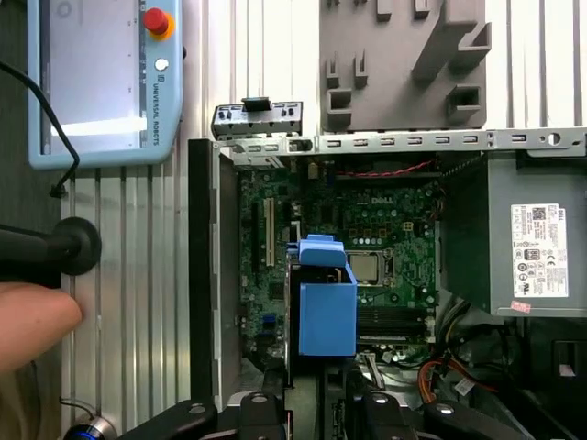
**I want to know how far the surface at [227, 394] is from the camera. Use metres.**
0.391 m

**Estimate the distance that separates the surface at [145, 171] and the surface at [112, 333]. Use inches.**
9.2 in

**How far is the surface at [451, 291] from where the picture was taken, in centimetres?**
41.2 cm

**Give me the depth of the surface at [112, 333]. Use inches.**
20.0 in

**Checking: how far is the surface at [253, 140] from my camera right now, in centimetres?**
31.2 cm

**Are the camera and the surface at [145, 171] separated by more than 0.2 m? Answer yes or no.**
yes

